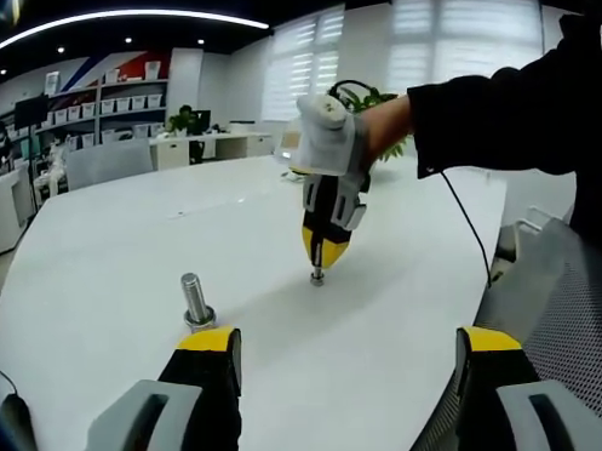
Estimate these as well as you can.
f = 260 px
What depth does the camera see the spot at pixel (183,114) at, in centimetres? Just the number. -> 314.4
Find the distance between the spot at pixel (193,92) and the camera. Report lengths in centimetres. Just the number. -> 492.7
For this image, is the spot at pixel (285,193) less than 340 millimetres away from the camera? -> nope
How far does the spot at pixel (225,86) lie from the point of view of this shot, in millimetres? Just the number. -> 5440
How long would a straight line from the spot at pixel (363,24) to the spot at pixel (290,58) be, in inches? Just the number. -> 61.0
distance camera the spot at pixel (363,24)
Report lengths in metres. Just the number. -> 2.557
